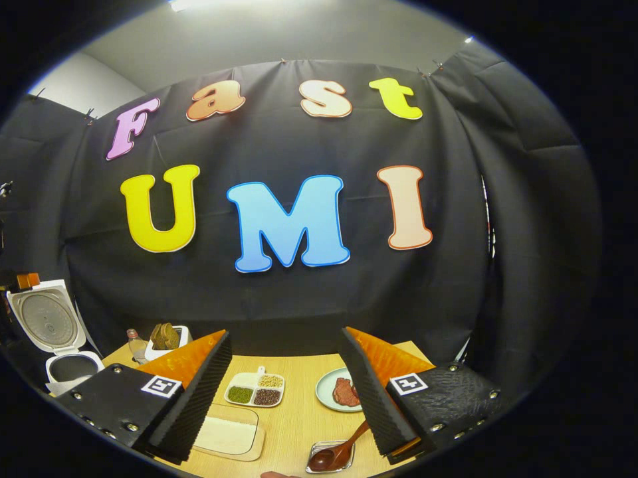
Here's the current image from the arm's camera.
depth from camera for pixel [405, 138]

27 inches

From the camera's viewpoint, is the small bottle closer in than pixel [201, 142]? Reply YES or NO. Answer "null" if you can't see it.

YES

